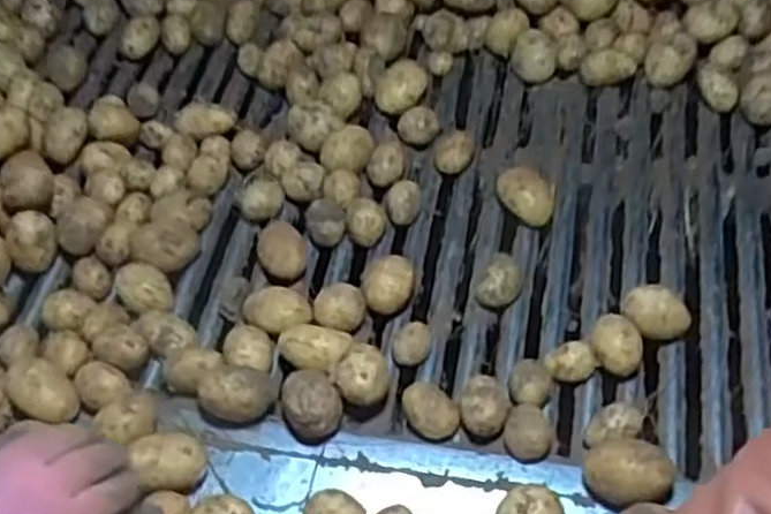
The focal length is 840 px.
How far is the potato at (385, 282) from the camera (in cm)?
67.4
